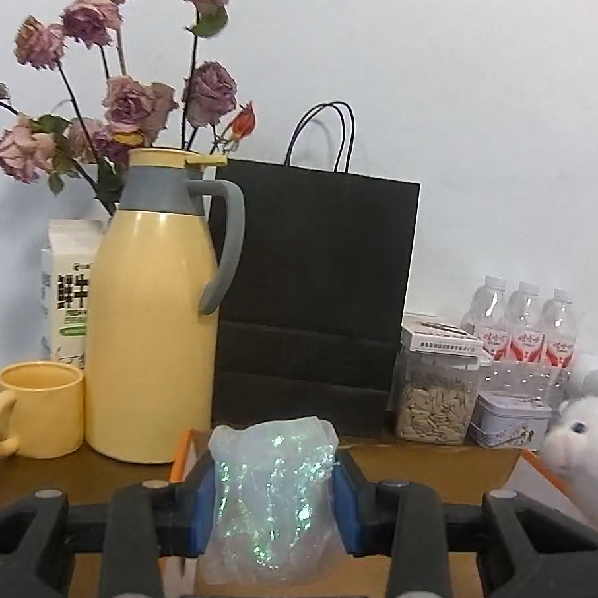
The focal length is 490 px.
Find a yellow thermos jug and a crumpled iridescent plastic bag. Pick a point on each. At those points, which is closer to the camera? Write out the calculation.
Yellow thermos jug: at (155, 335), depth ≈ 45.4 cm
Crumpled iridescent plastic bag: at (270, 528), depth ≈ 13.5 cm
Comparison: 13.5 < 45.4
Closer to the camera: crumpled iridescent plastic bag
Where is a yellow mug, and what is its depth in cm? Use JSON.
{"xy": [36, 409], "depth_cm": 43.7}
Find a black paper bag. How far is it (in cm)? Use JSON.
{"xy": [313, 296], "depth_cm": 59.8}
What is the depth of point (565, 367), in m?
0.674
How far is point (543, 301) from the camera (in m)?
0.706
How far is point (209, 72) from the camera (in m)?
0.470
